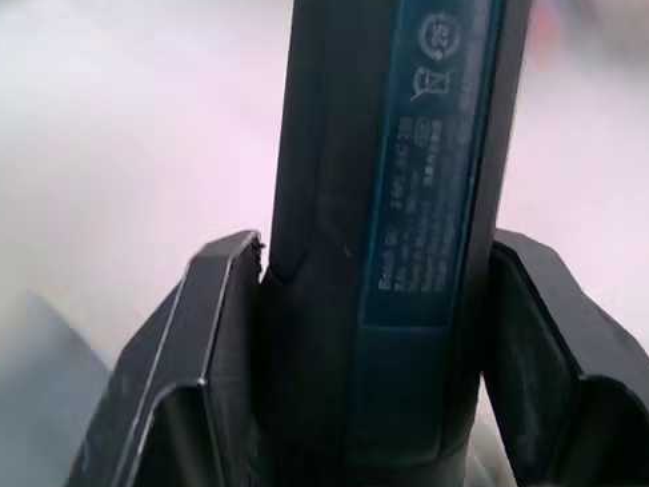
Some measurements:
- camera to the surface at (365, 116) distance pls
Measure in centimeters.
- ~6.5 centimeters.
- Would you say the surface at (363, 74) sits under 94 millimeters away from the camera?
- Yes.
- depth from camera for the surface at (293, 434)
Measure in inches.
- ~3.1 inches.
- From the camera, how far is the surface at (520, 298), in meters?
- ~0.070 meters.
